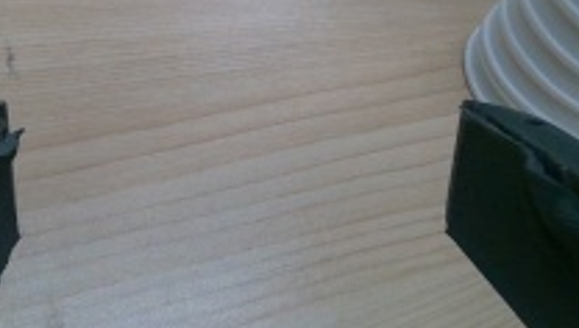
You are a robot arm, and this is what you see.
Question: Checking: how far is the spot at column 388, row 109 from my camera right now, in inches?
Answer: Around 9.8 in.

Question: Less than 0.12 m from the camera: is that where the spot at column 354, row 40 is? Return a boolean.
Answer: False

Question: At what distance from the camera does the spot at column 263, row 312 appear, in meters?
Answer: I'd estimate 0.189 m.

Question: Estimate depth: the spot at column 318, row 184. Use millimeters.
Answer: Close to 221 mm.

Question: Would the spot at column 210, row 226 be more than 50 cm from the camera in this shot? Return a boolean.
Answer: False

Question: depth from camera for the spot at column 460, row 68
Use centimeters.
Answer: Maybe 27.6 cm.

